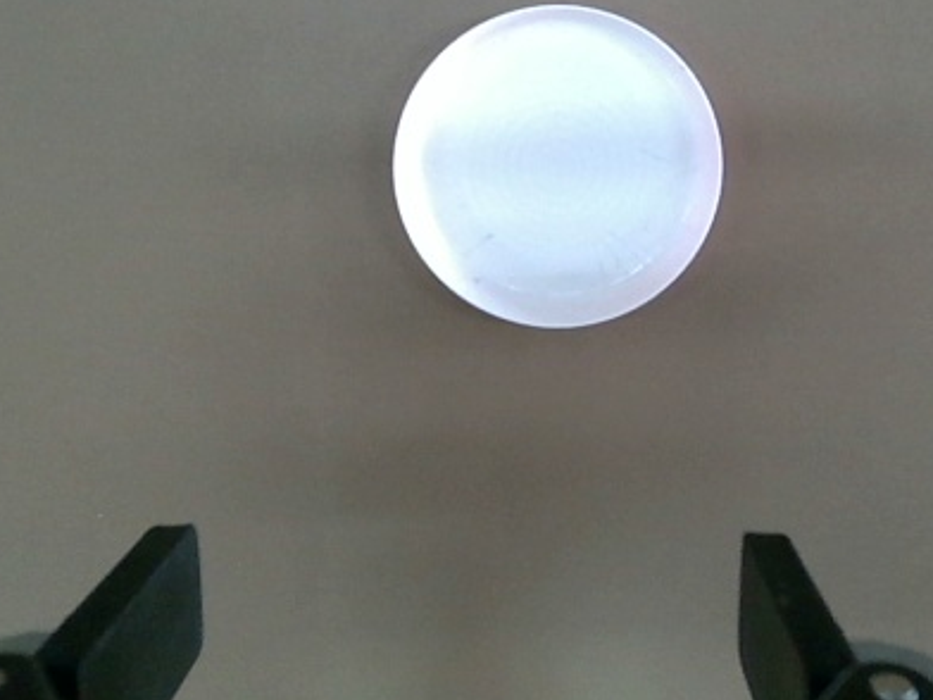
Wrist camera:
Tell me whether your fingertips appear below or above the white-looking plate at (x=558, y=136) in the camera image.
Below

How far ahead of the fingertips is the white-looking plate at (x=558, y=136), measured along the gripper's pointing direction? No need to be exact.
About 38 cm

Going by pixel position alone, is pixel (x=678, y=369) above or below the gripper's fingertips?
Above

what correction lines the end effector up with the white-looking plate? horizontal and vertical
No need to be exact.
Right by 3 cm / up by 6 cm

